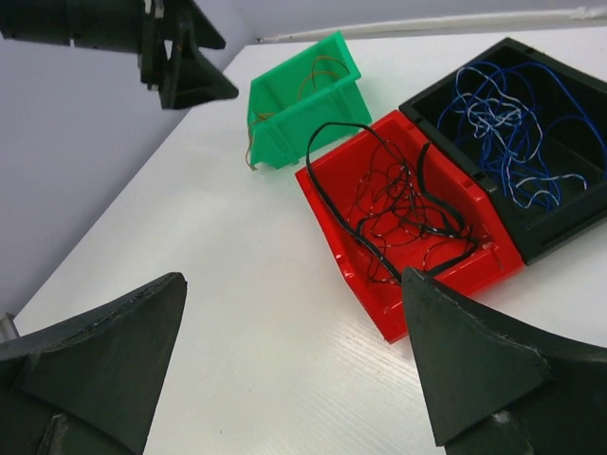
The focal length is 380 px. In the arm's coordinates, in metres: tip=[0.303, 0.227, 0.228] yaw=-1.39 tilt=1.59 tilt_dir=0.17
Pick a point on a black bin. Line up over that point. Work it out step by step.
Black bin: pixel (572, 149)
Where the gripper would land: (417, 411)
Gap right in the image: about 0.184 m
Gap up in the image: about 0.190 m
Image right, in the arm's axes = (cos(yaw), sin(yaw)) = (cos(-1.39), sin(-1.39)) = (0.180, -0.984)
Image up, in the arm's axes = (-sin(yaw), cos(yaw)) = (0.984, 0.180)
Move = gap right * image right + gap up * image up = 0.184 * (0.180, -0.984) + 0.190 * (0.984, 0.180) = (0.220, -0.147) m
Goal = tip + move = (0.303, 0.227) + (0.220, -0.147) = (0.523, 0.080) m
Length of the move = sqrt(0.220^2 + (-0.147)^2) = 0.265 m
Already lined up (within 0.02 m)? 0.265 >= 0.02, so no
